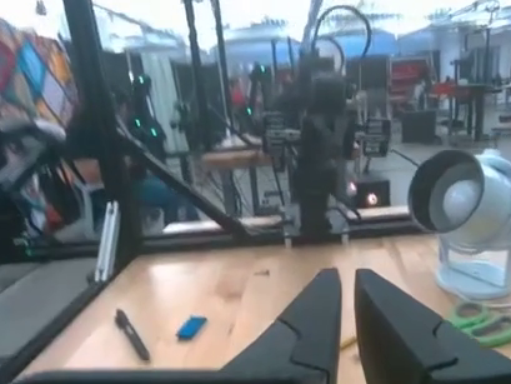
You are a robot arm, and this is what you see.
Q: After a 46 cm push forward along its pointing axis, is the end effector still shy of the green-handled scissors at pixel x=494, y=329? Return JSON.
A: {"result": false}
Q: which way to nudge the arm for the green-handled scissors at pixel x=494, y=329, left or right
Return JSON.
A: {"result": "right"}
